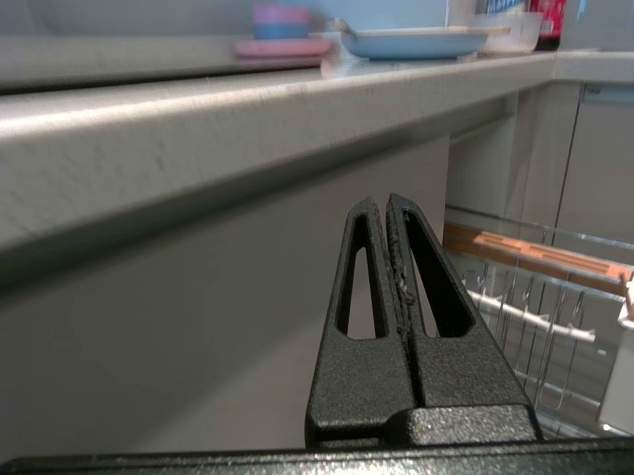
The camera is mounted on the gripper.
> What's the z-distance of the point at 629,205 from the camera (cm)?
68.3cm.
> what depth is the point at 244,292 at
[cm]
29.9cm.
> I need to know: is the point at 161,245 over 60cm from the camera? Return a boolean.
False
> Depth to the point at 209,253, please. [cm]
27.0cm.
